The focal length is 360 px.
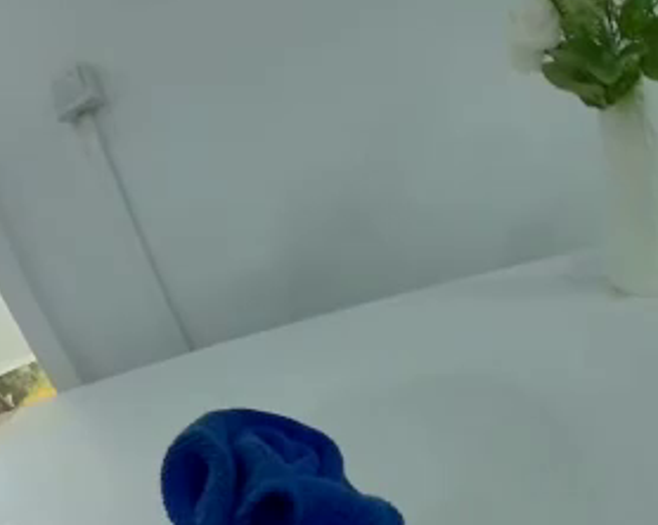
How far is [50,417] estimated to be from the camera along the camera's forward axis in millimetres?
424

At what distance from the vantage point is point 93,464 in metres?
0.257

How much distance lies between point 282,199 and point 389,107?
0.226m

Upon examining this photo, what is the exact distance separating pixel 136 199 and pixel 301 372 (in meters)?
0.470

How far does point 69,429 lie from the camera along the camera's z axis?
0.358 metres

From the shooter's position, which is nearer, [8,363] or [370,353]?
[370,353]

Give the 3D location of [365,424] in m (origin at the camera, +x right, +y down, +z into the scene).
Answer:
(0.028, 0.109, 0.228)

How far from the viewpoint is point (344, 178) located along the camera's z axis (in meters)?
0.614

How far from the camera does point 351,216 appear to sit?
24.62 inches

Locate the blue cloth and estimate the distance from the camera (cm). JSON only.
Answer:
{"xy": [259, 481], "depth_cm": 8.0}

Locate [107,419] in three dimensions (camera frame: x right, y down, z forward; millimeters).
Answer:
(-273, 181, 356)

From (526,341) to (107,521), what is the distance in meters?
0.358

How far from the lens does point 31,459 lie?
0.295m

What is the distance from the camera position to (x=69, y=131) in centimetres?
57.2

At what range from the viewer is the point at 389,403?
0.246 m

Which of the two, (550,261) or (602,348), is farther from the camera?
(550,261)

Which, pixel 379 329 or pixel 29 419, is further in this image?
pixel 29 419

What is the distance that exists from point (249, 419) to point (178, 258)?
0.587 metres
